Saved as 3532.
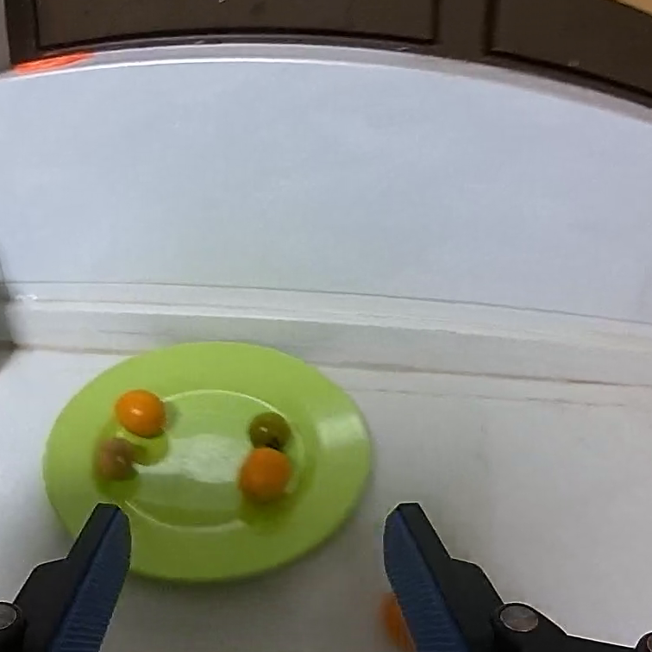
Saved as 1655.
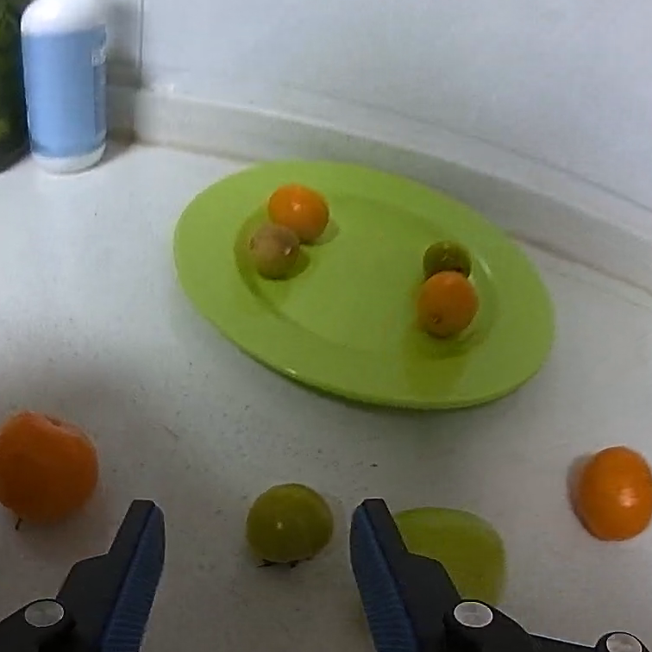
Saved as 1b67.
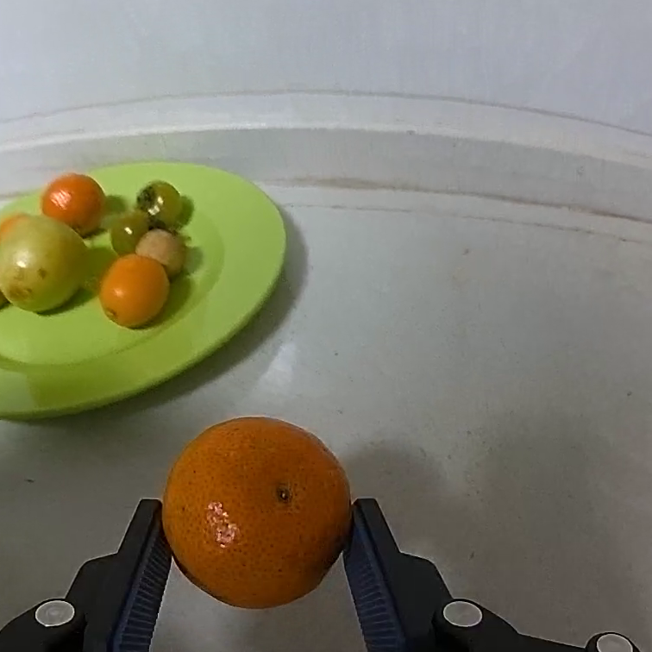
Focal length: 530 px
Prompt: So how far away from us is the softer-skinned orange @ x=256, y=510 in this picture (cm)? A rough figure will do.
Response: The depth is 10 cm.

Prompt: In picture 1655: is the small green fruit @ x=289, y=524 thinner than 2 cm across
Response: No.

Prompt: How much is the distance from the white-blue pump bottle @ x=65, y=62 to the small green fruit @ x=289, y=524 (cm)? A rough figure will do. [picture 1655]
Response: It comes to 32 cm.

